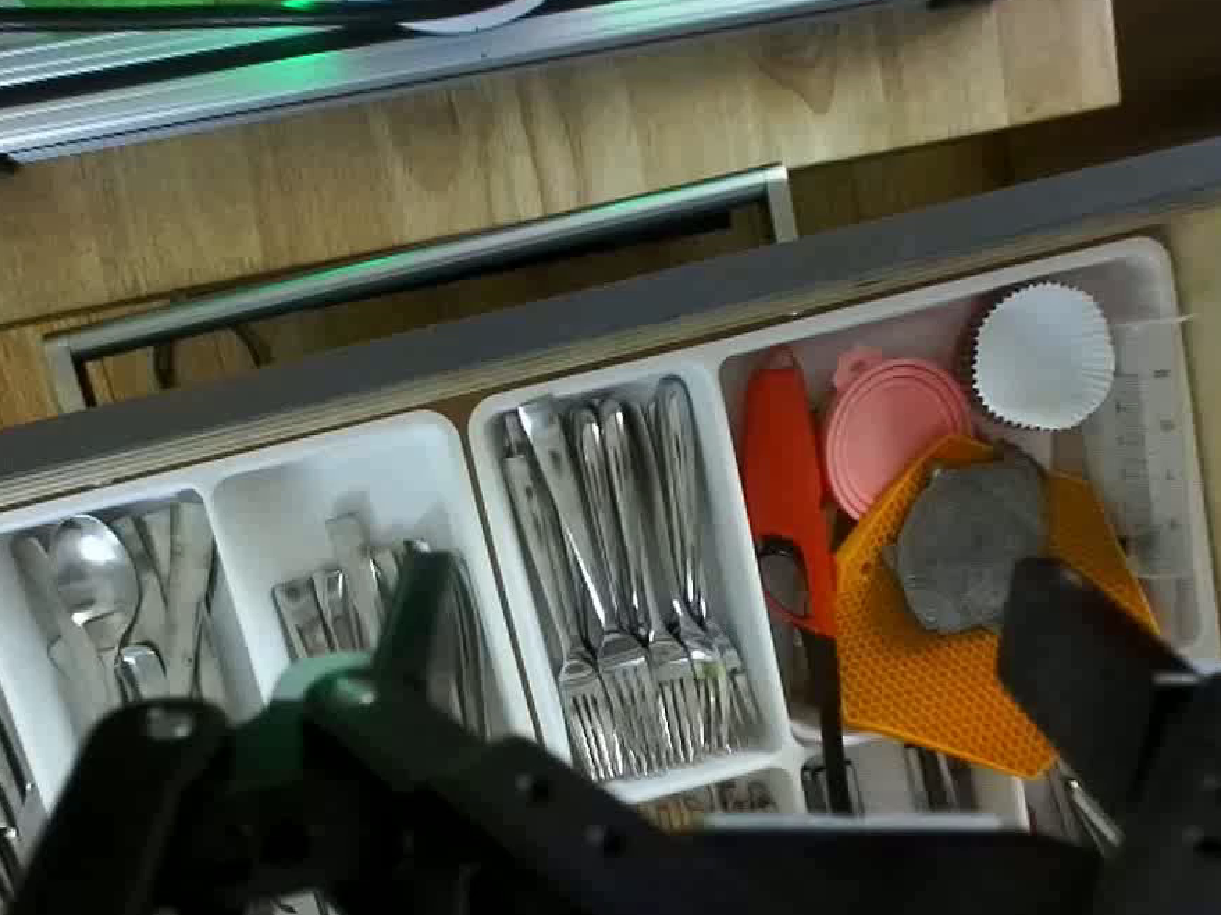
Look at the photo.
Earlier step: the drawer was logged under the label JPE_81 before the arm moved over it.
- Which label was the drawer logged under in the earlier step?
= JPE_81
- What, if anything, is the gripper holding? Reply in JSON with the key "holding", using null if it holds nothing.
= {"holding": null}
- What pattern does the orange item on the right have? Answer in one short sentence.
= It has a honeycomb pattern of small cells.
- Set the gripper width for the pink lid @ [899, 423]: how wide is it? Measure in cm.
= 8.2
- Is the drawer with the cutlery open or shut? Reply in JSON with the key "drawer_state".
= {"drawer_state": "open"}
